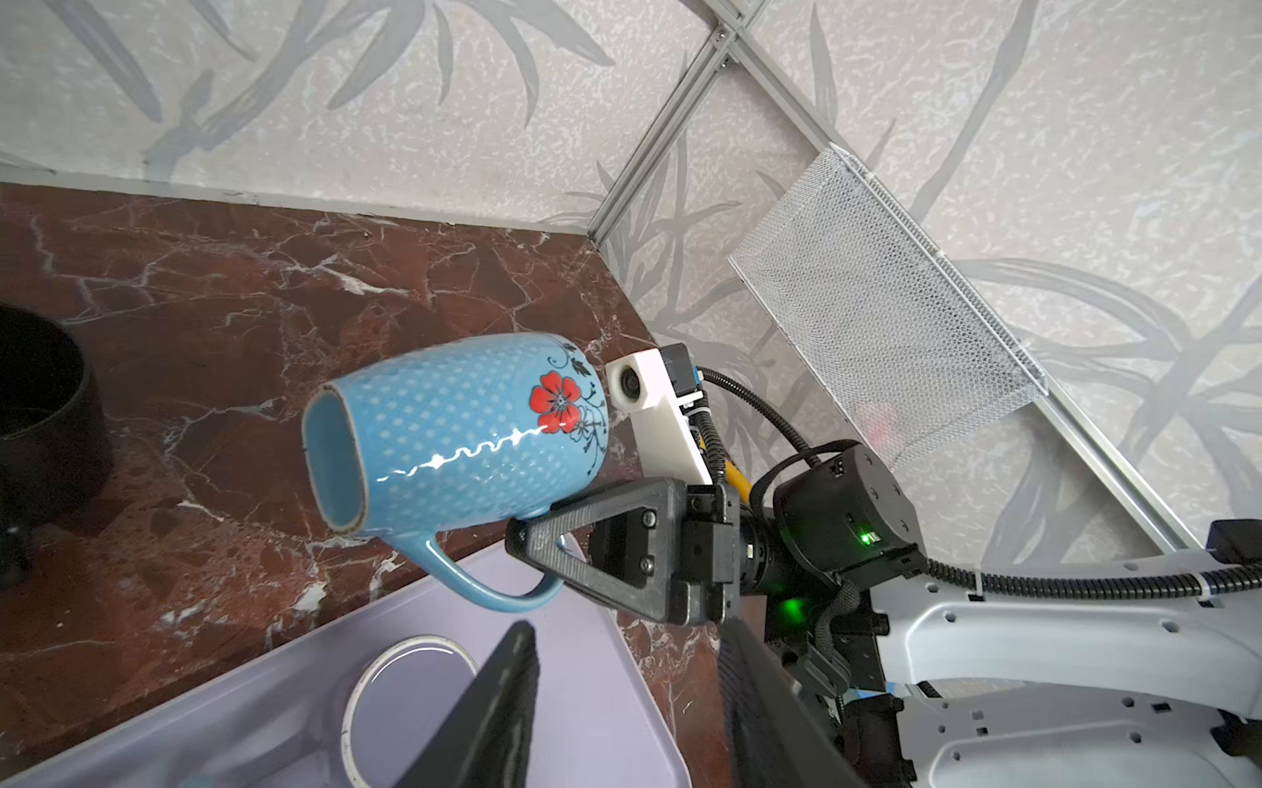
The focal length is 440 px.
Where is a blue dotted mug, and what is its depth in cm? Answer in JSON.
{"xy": [462, 433], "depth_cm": 15.9}
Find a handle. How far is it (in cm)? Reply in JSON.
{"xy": [431, 559], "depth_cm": 16.7}
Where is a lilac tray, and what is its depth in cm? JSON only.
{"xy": [252, 729], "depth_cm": 26.1}
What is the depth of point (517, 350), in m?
0.188
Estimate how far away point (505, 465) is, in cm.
16.8
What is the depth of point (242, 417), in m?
0.344
